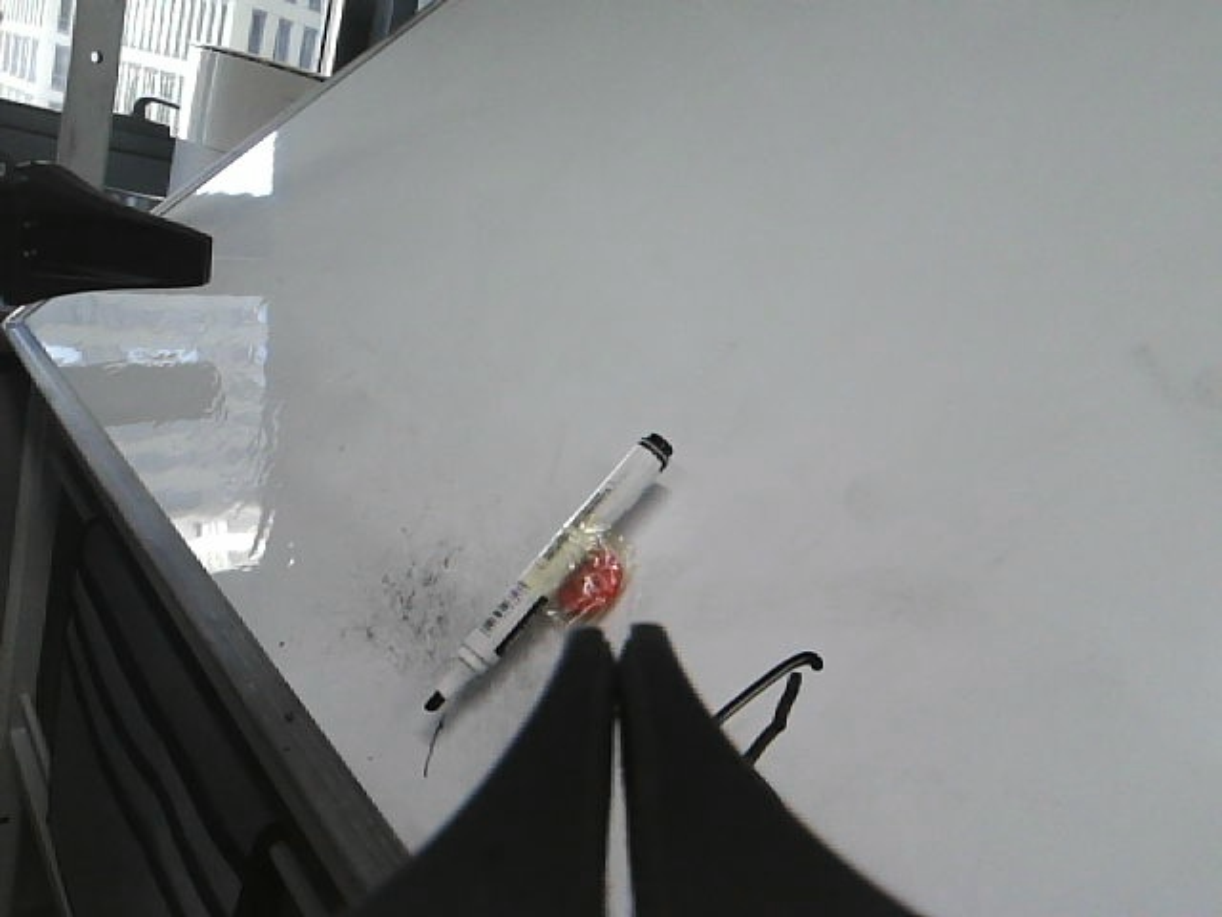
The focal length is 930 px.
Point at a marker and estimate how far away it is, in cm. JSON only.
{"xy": [638, 469], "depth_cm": 39.2}
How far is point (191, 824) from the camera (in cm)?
53.8
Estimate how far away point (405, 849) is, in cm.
33.2
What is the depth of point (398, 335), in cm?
56.6
